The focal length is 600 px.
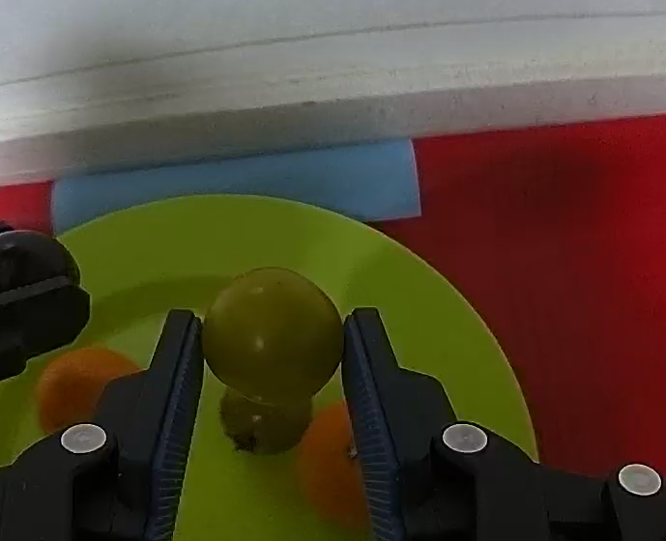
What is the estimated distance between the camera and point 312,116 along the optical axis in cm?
22.6

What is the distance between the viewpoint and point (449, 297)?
19.5cm

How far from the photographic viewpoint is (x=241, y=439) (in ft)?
0.57

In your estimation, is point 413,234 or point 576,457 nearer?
point 576,457

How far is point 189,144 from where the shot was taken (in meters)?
0.23

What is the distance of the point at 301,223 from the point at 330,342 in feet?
0.36

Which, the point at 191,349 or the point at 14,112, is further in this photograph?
the point at 14,112

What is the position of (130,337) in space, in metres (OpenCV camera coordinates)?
(-0.074, 0.027, 0.213)

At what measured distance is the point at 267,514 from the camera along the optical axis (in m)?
0.18

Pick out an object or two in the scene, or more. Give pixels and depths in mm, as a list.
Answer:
- round yellow-green fruit (271, 335): 111 mm

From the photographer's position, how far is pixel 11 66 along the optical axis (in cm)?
21.2

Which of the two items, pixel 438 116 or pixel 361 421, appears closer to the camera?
pixel 361 421

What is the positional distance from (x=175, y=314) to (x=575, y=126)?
0.625ft

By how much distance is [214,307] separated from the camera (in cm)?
11.5

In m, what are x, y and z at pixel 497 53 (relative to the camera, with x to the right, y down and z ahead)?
(0.066, -0.083, 0.217)

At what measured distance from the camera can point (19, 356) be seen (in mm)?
120

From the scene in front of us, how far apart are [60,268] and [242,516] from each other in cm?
9.6

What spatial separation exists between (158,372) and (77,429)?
0.063 feet
